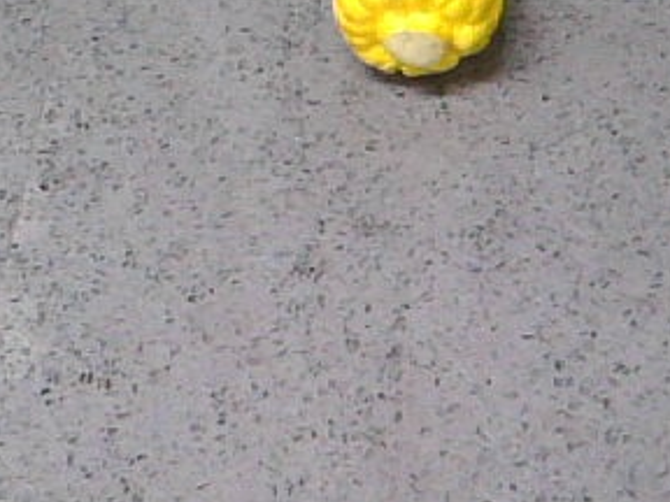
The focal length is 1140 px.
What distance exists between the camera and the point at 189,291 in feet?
1.03

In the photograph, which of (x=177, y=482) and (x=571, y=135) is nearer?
(x=177, y=482)

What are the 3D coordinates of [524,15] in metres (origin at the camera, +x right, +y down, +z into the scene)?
(0.061, -0.076, 0.365)

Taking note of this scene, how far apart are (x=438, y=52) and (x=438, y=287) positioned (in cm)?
6.9

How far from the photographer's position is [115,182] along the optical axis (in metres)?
0.34

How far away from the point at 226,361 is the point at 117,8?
141mm

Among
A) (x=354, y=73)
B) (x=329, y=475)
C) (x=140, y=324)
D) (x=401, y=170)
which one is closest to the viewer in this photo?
(x=329, y=475)

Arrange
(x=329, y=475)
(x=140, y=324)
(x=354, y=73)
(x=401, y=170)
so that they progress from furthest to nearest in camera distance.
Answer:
(x=354, y=73) > (x=401, y=170) > (x=140, y=324) > (x=329, y=475)

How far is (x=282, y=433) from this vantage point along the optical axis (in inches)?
11.35

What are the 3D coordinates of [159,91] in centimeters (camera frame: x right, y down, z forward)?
(-5.5, -5.0, 35.5)

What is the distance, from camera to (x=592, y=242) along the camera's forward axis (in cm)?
31.5

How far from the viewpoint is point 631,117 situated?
0.34m

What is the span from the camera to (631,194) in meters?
0.32

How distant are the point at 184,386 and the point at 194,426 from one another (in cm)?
1.2

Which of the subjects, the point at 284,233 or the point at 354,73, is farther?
the point at 354,73

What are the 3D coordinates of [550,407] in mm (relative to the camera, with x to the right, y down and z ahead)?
(53, 39, 288)

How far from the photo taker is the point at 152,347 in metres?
0.30

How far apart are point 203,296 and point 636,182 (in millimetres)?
126

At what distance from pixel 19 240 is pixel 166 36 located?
3.43 inches

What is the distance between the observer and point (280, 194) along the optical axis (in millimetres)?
330

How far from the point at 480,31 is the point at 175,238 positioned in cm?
10.6

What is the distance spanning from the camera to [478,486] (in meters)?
0.28
